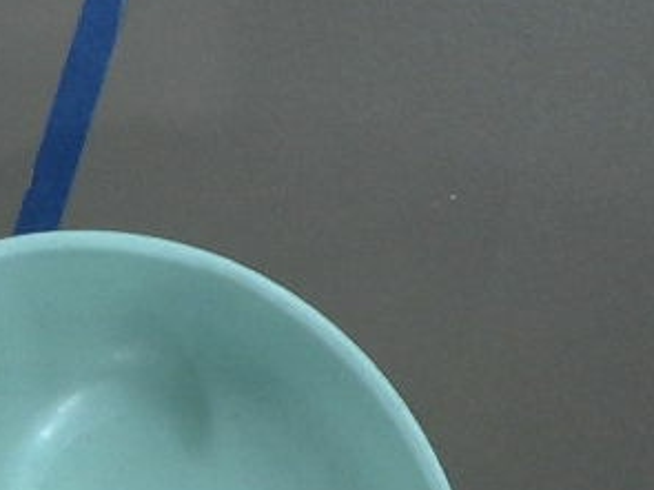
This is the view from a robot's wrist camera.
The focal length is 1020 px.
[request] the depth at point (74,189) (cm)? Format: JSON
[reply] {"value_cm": 23.6}
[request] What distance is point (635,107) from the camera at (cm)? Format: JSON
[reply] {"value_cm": 22.6}
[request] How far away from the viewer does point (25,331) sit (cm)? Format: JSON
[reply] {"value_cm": 20.7}
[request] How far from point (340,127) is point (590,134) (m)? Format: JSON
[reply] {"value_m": 0.056}
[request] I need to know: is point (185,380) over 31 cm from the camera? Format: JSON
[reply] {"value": false}
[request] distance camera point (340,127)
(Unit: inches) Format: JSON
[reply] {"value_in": 9.1}
